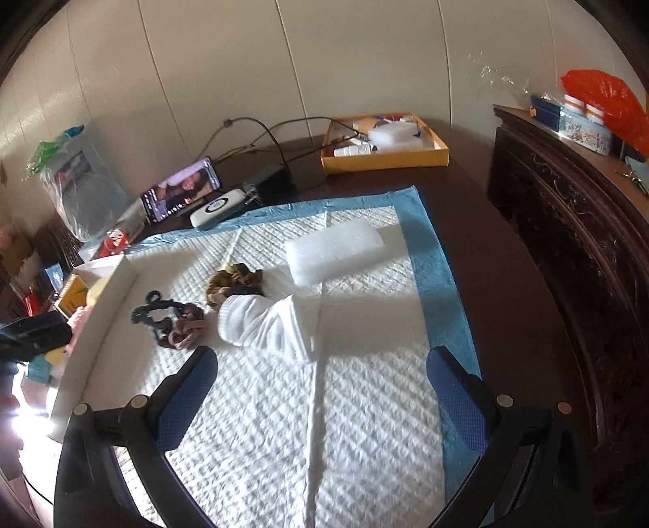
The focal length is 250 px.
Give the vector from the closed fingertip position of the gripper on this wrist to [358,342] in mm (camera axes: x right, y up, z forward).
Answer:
(26, -14, 53)

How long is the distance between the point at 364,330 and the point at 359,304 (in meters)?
0.03

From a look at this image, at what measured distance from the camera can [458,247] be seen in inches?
8.88

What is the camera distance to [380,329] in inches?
7.30

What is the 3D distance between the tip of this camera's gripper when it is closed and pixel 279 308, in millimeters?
55

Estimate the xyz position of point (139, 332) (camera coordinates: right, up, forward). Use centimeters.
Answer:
(-21.6, -6.8, 23.4)

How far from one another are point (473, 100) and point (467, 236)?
537 millimetres

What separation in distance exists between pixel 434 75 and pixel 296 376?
69.6 cm

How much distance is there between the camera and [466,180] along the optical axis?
305 mm

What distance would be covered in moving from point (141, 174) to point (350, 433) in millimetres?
1002

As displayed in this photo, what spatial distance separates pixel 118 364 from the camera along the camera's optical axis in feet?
0.67

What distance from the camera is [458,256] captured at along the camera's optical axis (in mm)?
217

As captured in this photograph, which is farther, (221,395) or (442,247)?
(442,247)

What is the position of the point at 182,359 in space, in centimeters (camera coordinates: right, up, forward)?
(-13.2, -8.0, 20.0)

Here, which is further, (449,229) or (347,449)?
(449,229)

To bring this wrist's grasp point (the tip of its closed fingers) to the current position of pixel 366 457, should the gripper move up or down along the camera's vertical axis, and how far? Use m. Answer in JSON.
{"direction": "down", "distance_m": 0.077}

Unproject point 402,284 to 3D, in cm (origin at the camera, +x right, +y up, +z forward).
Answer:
(7.0, -0.8, 21.0)

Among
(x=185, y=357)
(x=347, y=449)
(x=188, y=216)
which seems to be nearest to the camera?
(x=347, y=449)

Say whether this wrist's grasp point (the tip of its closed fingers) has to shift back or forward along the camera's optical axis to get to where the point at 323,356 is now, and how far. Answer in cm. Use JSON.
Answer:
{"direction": "forward", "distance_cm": 5.1}

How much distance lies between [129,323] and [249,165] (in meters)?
0.42

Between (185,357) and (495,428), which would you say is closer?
(495,428)

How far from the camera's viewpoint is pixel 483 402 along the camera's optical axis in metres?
0.06

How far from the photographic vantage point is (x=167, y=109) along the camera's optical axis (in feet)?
1.73

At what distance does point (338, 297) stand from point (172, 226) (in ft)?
1.16

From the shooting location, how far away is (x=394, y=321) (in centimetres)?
18.8

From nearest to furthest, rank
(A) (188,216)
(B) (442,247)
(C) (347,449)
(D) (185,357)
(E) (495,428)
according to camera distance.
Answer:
(E) (495,428), (C) (347,449), (D) (185,357), (B) (442,247), (A) (188,216)

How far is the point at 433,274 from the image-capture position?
21.0cm
